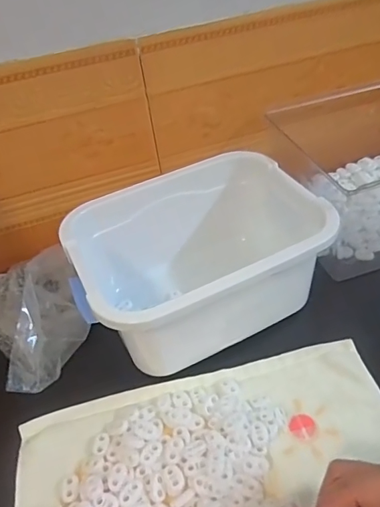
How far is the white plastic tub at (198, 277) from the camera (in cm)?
48.2
